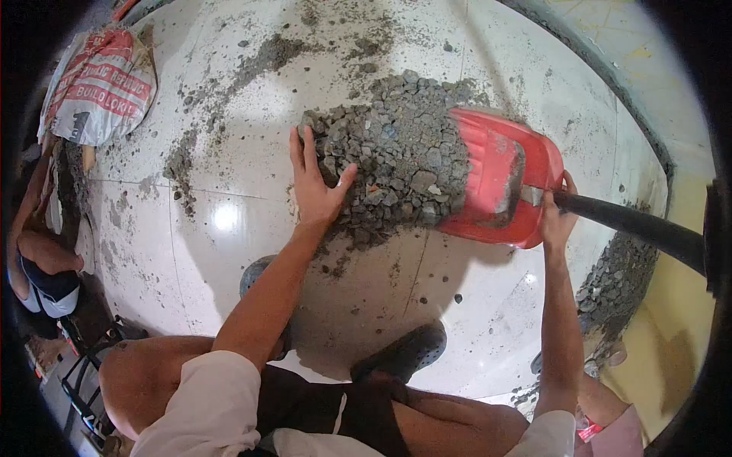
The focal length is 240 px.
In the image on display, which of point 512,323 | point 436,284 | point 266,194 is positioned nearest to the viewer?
point 266,194

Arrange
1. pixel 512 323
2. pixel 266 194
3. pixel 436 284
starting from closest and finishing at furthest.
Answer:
pixel 266 194 → pixel 436 284 → pixel 512 323

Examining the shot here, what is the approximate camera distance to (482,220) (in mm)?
430

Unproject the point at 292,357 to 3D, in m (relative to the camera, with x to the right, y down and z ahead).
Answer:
(-0.191, 0.311, 0.536)

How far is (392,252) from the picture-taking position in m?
0.460

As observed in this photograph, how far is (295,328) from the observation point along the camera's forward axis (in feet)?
1.719

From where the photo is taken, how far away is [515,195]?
0.410 meters

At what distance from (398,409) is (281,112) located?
1.834 ft

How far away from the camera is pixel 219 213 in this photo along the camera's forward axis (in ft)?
1.398

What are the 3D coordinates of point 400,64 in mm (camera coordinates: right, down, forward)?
(65, -320, 339)

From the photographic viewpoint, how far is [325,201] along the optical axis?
35.3 centimetres

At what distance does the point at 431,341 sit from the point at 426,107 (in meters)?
0.491

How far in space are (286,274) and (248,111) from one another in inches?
12.54

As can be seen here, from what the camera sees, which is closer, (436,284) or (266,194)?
(266,194)

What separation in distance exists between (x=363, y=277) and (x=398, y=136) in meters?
0.282

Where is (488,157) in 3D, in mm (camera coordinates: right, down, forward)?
(239, -158, 389)

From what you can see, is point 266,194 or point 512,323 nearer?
point 266,194

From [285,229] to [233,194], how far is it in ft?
0.442

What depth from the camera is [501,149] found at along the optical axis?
382 mm

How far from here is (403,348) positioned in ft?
1.697

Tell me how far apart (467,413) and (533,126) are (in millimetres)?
566

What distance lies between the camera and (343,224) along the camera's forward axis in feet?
1.414
